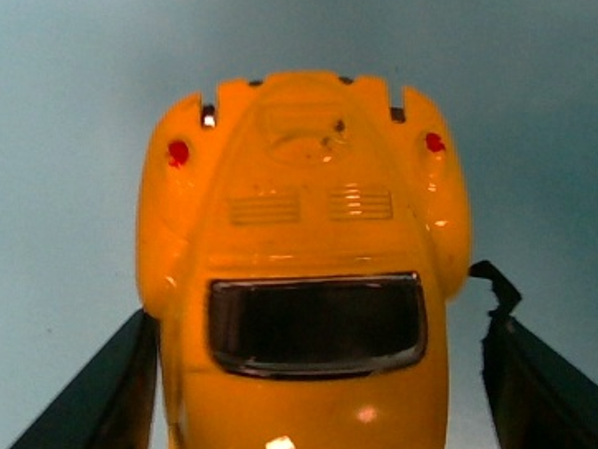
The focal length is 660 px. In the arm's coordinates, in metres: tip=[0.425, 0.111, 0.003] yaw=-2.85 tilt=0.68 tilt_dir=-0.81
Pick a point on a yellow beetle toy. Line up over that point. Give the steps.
Yellow beetle toy: pixel (301, 314)
Going straight down, the gripper lands at: (304, 313)
Gap right in the image ≈ 0.005 m
Gap up in the image ≈ 0.003 m
Image right, in the arm's axes = (cos(yaw), sin(yaw)) = (cos(-2.85), sin(-2.85)) = (-0.958, -0.287)
Image up, in the arm's axes = (-sin(yaw), cos(yaw)) = (0.287, -0.958)
Move = gap right × image right + gap up × image up = 0.005 × (-0.958, -0.287) + 0.003 × (0.287, -0.958) = (-0.004, -0.004) m
Target = tip + move = (0.425, 0.111) + (-0.004, -0.004) = (0.421, 0.107) m
Distance to move = √((-0.004)² + (-0.004)²) = 0.006 m
Lined up already (within 0.02 m)? 0.006 < 0.02, so yes
